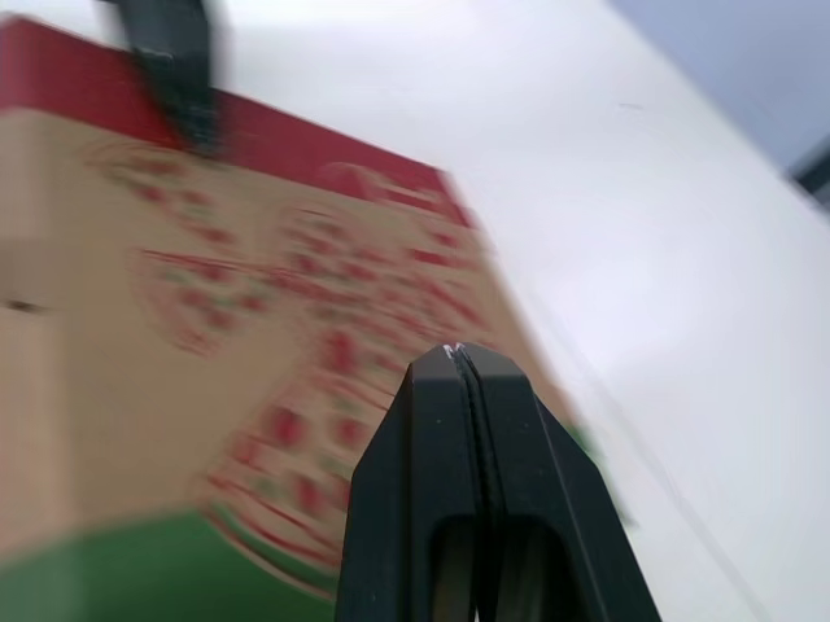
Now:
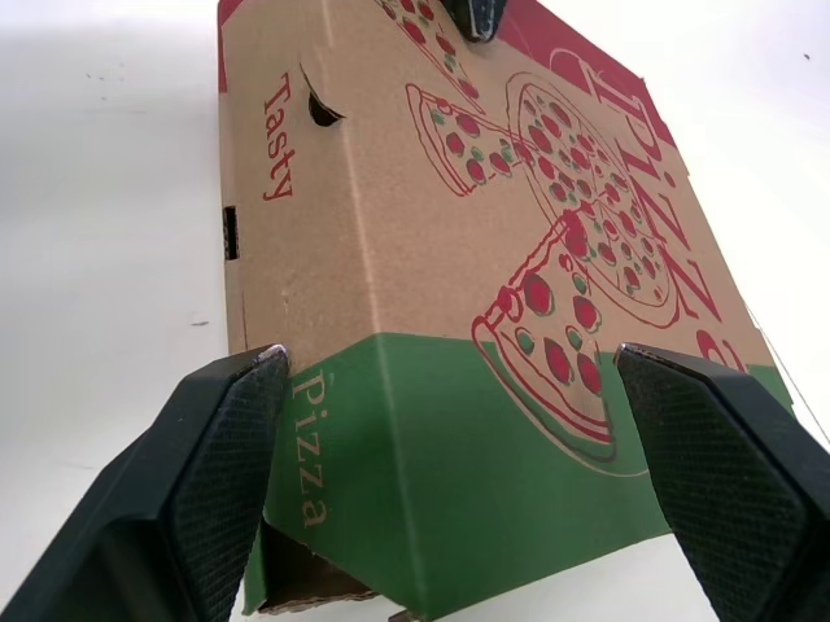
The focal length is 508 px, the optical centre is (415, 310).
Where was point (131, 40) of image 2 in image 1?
out of view
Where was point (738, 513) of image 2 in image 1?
on the gripper
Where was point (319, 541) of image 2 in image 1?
out of view
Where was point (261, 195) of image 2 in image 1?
out of view
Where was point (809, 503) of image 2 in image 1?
on the gripper
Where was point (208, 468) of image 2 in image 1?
on the gripper
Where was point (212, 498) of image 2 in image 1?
on the gripper
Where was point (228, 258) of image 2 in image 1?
out of view
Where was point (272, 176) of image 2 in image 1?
out of view
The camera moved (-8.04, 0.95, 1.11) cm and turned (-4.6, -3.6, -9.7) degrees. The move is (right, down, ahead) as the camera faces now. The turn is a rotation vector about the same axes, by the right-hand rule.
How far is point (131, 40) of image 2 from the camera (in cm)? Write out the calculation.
In image 1: out of view, so can't triangulate
Estimated depth ~ 22.3 cm
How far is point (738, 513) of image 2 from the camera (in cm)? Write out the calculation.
In image 1: it moves with the camera, so can't triangulate
Estimated depth ~ 6.5 cm
